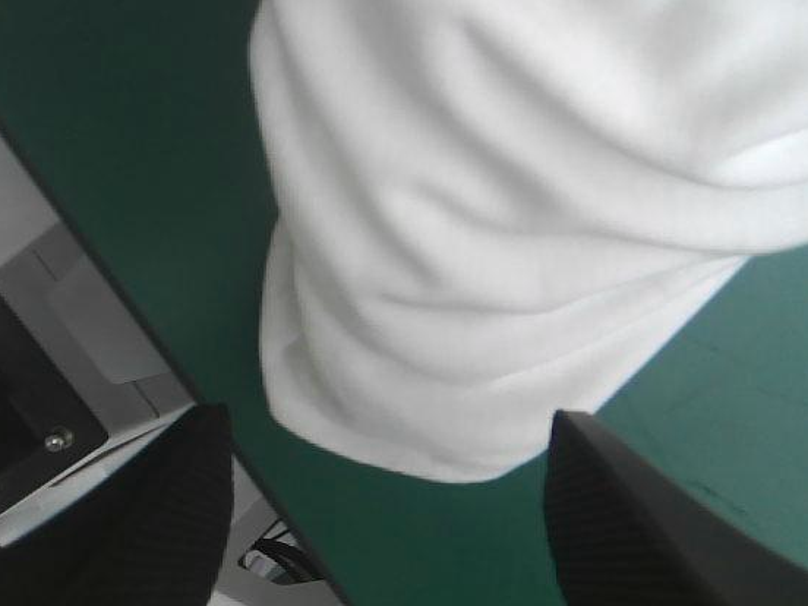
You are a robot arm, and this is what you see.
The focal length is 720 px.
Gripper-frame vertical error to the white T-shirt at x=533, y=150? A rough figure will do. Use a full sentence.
In the wrist camera image, the vertical offset of the white T-shirt from the gripper's pointing line is 5 centimeters up.
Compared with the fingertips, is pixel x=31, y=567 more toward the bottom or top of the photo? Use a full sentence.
Pixel x=31, y=567 is nearer the bottom of the photo than the fingertips.
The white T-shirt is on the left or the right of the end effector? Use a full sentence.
Compared with the jaws, the white T-shirt is off to the right.
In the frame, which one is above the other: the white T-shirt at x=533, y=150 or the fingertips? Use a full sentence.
In the frame, the white T-shirt at x=533, y=150 is above the fingertips.
